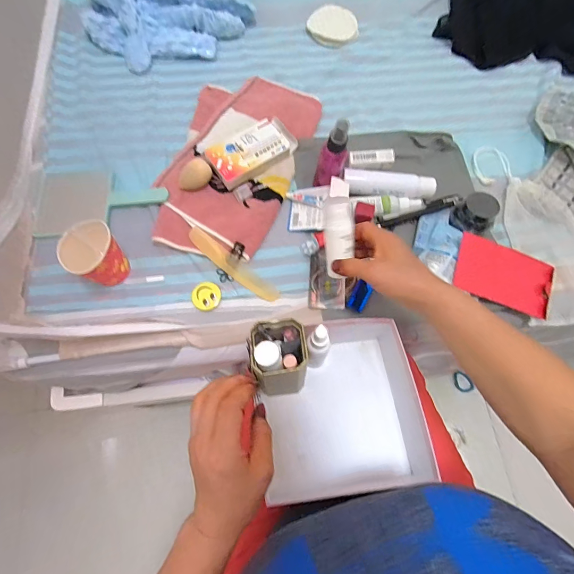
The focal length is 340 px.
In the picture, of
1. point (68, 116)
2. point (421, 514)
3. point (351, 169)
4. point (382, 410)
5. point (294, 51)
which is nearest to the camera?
point (421, 514)

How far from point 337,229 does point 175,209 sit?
277 mm

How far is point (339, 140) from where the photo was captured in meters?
0.473

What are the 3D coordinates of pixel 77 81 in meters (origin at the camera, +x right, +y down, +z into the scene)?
(-0.398, -0.391, 0.649)

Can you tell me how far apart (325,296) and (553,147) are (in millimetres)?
496

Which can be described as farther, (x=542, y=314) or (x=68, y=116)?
(x=68, y=116)

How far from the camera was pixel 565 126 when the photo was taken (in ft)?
1.955

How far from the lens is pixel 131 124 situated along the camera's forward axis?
1.991 ft

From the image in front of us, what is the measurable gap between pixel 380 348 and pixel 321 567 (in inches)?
12.78

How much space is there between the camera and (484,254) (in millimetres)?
520

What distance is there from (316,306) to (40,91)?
654 millimetres

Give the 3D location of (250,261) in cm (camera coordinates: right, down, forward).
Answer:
(-5.7, -3.9, 53.0)

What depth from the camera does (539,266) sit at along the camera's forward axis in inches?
20.03

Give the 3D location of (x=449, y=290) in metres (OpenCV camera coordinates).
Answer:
(0.169, 0.004, 0.355)

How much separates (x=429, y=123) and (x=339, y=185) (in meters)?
0.265

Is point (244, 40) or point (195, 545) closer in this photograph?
point (195, 545)

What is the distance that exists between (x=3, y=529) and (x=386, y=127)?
1.341 m

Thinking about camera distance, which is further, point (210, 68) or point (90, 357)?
point (210, 68)

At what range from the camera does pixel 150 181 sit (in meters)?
0.574

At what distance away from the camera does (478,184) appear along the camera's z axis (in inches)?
22.99

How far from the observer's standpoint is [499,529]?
232 millimetres

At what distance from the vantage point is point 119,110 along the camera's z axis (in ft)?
2.034

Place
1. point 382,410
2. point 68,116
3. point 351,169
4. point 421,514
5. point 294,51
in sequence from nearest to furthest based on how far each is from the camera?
1. point 421,514
2. point 382,410
3. point 351,169
4. point 68,116
5. point 294,51
